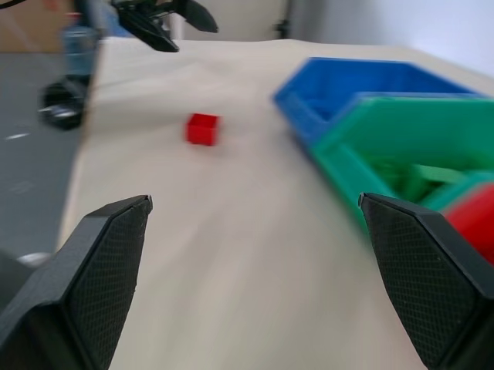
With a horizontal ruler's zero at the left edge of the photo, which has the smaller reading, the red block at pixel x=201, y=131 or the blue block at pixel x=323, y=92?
The red block
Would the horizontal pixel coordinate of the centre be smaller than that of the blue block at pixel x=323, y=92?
Yes
